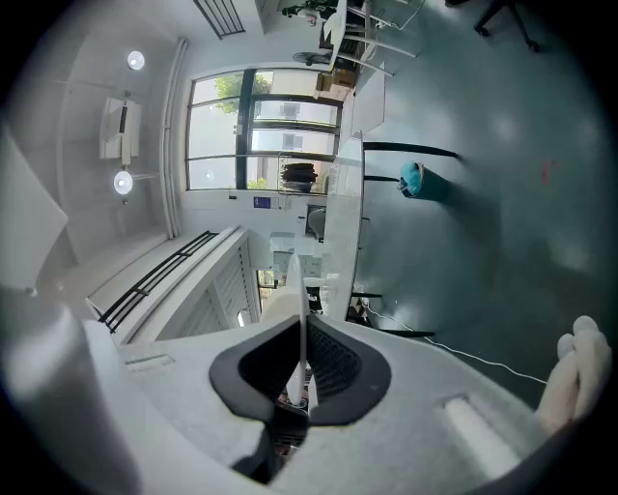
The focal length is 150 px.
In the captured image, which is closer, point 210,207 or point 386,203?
point 386,203

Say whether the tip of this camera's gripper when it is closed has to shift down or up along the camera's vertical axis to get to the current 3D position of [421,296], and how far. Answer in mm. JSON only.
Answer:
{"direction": "down", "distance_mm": 337}

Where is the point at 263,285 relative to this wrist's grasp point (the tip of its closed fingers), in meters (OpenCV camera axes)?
(-1.592, 1.417, 5.043)

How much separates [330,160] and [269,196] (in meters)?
1.885

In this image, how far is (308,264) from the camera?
3.995m

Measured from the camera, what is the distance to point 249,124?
302.3 cm

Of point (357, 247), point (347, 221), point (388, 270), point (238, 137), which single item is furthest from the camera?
point (238, 137)

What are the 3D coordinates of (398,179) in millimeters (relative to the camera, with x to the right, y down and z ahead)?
(893, -647, 1215)

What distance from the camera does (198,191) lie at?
3514 mm

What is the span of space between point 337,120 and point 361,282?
395.6 cm

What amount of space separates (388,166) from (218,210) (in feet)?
13.678

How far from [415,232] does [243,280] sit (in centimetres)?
484.7

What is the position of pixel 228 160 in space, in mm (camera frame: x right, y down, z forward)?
(-2164, -2346, 3430)

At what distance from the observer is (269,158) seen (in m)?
3.479

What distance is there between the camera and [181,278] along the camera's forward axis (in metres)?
1.780

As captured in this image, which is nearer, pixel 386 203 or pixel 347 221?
pixel 347 221

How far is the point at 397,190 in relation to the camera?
49.19 inches

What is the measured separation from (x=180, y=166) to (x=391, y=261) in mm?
5448

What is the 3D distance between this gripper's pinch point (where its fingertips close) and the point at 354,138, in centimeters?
81.4

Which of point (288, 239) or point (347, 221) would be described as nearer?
point (347, 221)

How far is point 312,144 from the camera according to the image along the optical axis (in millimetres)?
3388

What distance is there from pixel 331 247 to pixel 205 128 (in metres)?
4.918

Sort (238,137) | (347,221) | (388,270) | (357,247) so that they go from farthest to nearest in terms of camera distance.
(238,137)
(388,270)
(347,221)
(357,247)

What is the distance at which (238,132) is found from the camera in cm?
306.5

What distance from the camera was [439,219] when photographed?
0.793 metres

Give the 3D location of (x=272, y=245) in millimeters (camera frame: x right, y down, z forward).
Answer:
(-909, -17, 3858)

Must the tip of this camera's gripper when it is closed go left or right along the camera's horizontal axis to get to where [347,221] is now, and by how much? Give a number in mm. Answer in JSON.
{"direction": "right", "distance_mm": 211}
